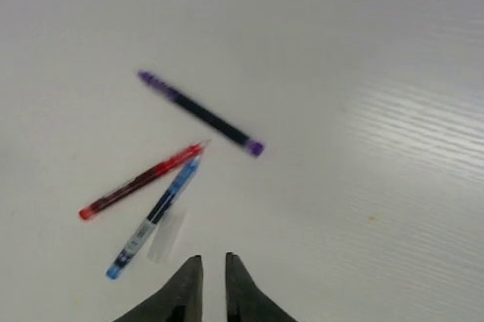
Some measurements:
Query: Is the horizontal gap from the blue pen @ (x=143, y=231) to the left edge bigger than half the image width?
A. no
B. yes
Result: A
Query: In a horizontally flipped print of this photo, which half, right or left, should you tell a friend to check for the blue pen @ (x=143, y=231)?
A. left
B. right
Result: B
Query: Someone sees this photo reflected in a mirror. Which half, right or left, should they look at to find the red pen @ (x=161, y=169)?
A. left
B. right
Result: B
